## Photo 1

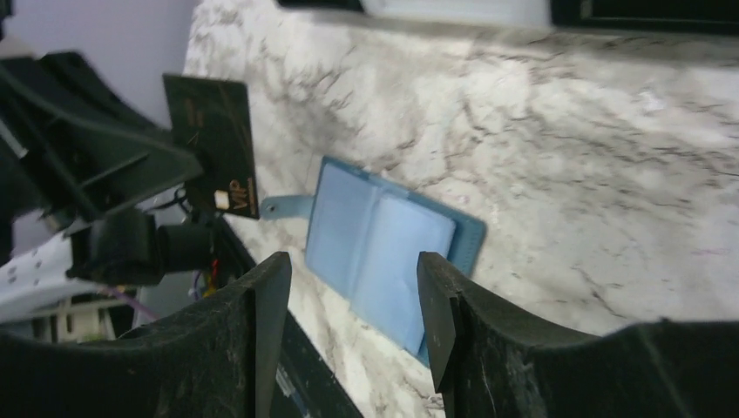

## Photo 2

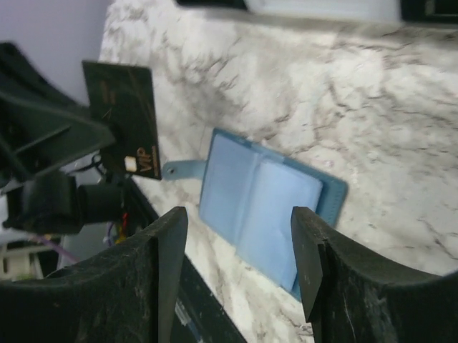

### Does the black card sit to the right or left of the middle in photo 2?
left

